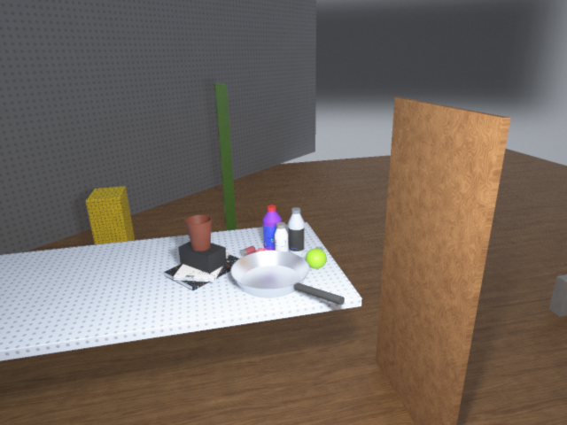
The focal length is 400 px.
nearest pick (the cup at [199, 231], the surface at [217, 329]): The cup at [199, 231].
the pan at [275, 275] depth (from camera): 1.27 m.
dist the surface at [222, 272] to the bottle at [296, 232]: 0.28 m.
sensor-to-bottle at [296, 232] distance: 1.37 m.
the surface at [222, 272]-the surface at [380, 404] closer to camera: The surface at [222, 272].
